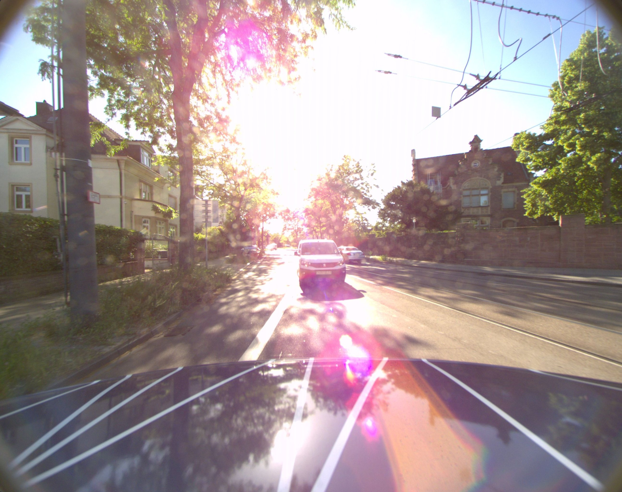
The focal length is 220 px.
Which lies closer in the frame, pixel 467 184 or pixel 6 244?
pixel 6 244

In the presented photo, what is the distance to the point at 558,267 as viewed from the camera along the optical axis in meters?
11.2

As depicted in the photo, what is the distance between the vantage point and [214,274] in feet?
29.0

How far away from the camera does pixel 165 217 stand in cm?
1997

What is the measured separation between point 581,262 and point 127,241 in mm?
21272

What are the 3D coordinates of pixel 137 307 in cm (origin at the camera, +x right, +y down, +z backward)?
(-388, 132, -486)

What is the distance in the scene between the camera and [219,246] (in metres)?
26.4

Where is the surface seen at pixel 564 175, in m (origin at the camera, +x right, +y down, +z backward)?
(16.76, -4.81, -14.53)

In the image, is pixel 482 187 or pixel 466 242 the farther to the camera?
pixel 482 187

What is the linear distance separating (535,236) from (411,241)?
869 centimetres

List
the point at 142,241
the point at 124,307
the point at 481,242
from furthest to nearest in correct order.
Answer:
1. the point at 481,242
2. the point at 142,241
3. the point at 124,307

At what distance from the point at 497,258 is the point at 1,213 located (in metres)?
32.3

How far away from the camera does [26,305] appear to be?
559 centimetres

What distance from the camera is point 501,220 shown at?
1268 inches

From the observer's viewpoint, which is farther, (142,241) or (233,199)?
(233,199)

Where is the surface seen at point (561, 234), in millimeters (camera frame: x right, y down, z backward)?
(12760, -713, -11178)

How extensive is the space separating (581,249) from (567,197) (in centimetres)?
998

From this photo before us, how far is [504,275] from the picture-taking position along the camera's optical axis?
10609 mm

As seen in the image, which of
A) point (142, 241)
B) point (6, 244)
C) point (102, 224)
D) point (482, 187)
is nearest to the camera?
point (6, 244)

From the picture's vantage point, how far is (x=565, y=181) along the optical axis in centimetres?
1595

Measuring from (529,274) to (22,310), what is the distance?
1803 centimetres

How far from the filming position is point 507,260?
1275cm

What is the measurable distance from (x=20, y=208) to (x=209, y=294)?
20964 mm
